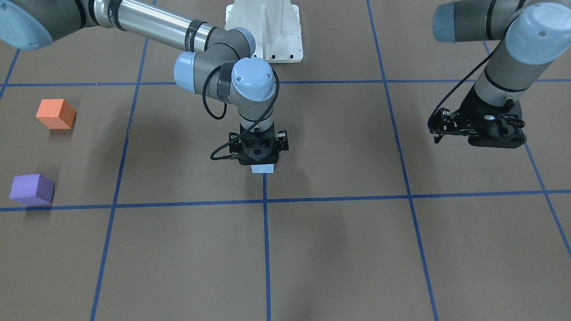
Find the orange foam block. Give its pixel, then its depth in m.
(55, 113), 0.843 m
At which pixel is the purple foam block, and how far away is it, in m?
(35, 189), 0.760 m
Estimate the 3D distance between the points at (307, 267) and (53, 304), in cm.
59.5
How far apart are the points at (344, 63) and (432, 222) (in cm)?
57.9
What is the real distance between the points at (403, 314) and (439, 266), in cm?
15.7
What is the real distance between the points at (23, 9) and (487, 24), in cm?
83.8
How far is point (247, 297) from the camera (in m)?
0.734
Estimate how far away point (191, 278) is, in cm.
74.8
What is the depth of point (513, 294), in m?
0.763
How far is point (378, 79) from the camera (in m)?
1.024
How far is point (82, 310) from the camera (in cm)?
70.5
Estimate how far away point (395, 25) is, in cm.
113.3
